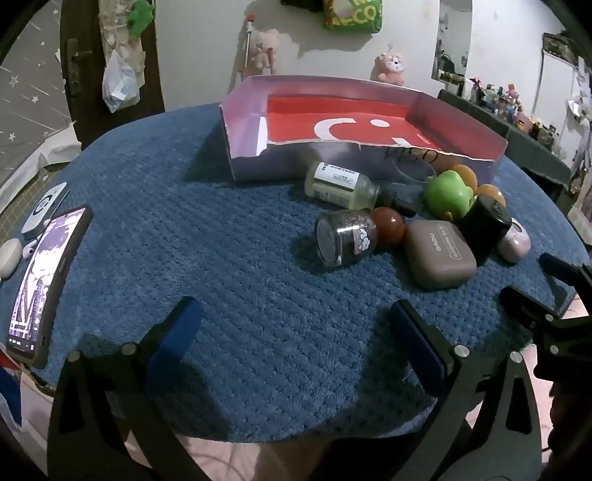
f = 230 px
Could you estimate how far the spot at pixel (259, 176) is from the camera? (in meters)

0.189

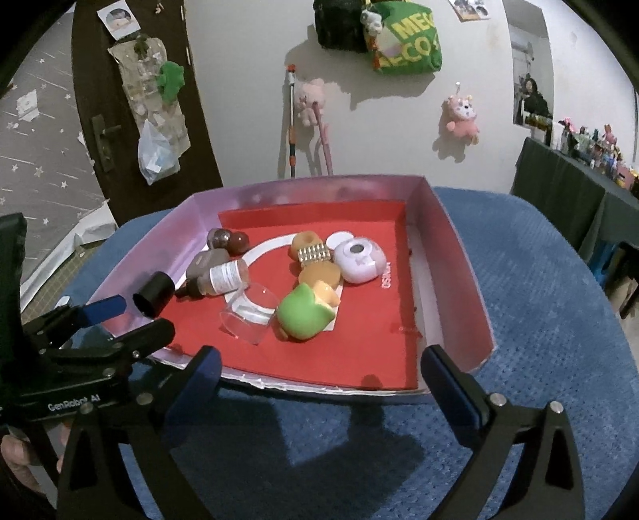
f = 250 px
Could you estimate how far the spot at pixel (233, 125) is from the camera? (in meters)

1.173

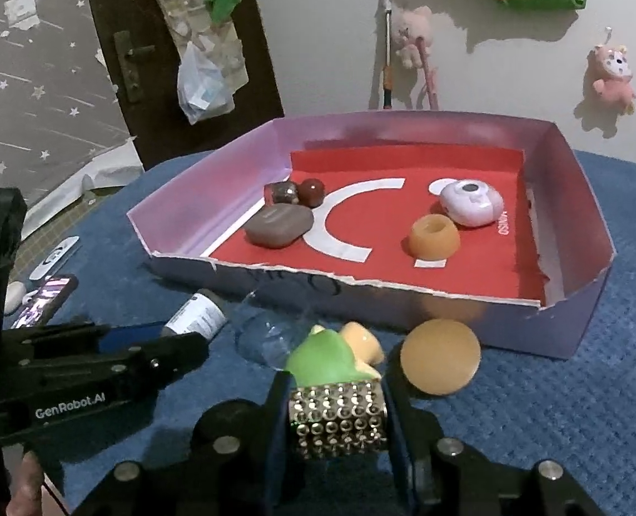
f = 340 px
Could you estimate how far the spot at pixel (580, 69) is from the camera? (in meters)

0.808

